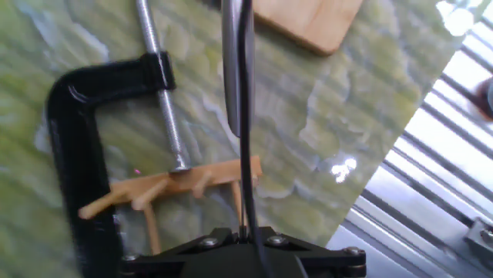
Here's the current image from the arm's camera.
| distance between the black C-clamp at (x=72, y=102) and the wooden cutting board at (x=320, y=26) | 267 mm |
